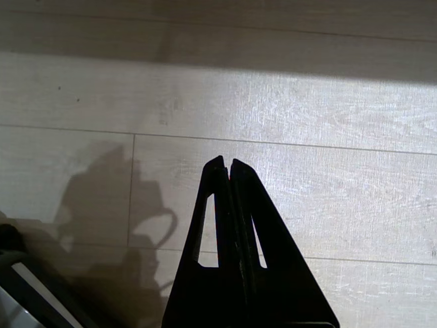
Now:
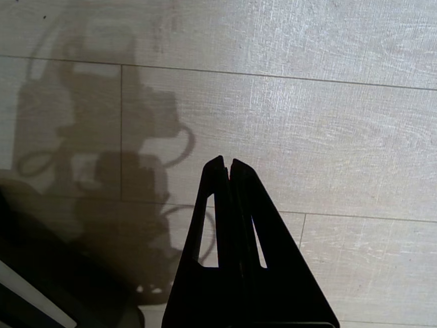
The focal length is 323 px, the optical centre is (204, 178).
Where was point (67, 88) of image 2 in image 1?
[89, 152]
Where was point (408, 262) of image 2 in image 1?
[387, 304]
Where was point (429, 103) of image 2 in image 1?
[378, 161]
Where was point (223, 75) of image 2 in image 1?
[214, 141]
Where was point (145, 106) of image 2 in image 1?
[152, 165]
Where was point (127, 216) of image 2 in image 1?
[132, 261]
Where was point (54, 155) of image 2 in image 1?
[72, 206]
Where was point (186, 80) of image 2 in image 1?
[184, 145]
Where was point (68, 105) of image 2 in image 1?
[89, 165]
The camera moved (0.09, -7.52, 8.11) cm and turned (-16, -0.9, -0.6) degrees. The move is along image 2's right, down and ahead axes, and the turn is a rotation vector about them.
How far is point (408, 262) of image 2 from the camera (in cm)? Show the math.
In image 1: (387, 304)
Lens distortion: small
With the camera's turn undone = (387, 304) rotated by (16, 0.9, 0.6) degrees = (381, 210)
Parallax in y = 210 - 262 = -52 px
Pixels from centre = 210 - 178 = 32 px
Depth = (focal length * move down - pixels from centre * move ahead) / parallax = (323 * (-7.52) - 32 * 8.11) / (-52) = (-2428.96 - 259.52) / (-52) = -2688.48 / (-52) = 51.7 cm
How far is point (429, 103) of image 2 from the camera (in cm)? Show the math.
In image 1: (378, 161)
Lens distortion: small
With the camera's turn undone = (378, 161) rotated by (16, 0.9, 0.6) degrees = (395, 68)
Parallax in y = 68 - 103 = -35 px
Pixels from centre = 68 - 178 = -110 px
Depth = (focal length * move down - pixels from centre * move ahead) / parallax = (323 * (-7.52) - (-110) * 8.11) / (-35) = (-2428.96 - (-892.1)) / (-35) = -1536.86 / (-35) = 43.9 cm
